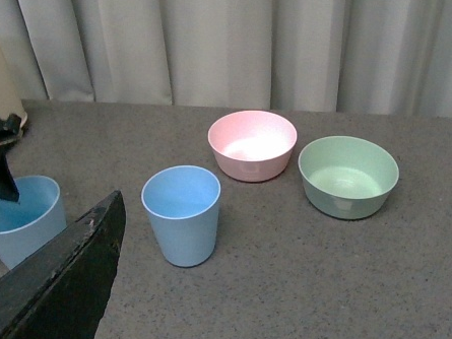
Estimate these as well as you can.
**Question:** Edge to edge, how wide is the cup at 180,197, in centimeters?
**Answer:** 6.5 cm

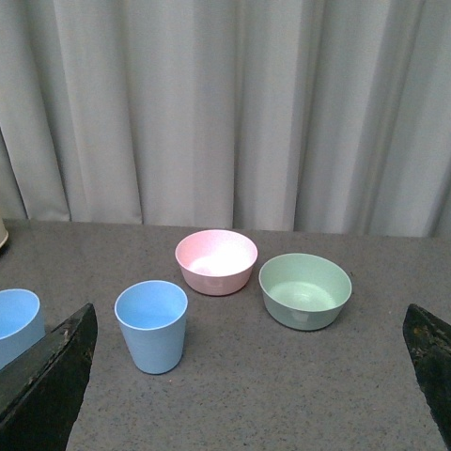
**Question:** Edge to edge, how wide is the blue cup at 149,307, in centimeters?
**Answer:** 6.5 cm

